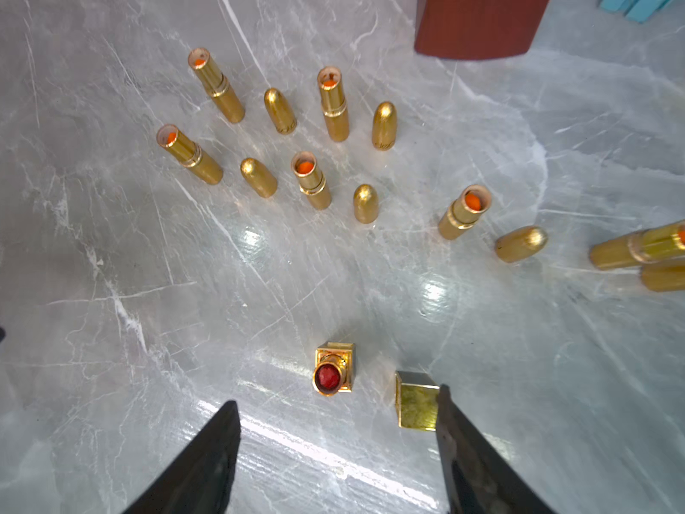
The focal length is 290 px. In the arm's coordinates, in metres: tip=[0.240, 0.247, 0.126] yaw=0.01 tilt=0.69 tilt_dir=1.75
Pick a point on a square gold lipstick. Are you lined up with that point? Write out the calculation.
Square gold lipstick: at (334, 373)
Spot straight below the gripper: (361, 363)
Gap right in the image ≈ -0.013 m
Gap up in the image ≈ 0.001 m
Image right, in the arm's axes = (cos(yaw), sin(yaw)) = (cos(0.01), sin(0.01)) = (1.000, 0.010)
Image up, in the arm's axes = (-sin(yaw), cos(yaw)) = (-0.010, 1.000)
Move = gap right × image right + gap up × image up = -0.013 × (1.000, 0.010) + 0.001 × (-0.010, 1.000) = (-0.013, 0.001) m
Goal = tip + move = (0.240, 0.247) + (-0.013, 0.001) = (0.227, 0.248) m
Length of the move = √((-0.013)² + 0.001²) = 0.013 m
Lined up (within 0.02 m)? 0.013 < 0.02, so yes
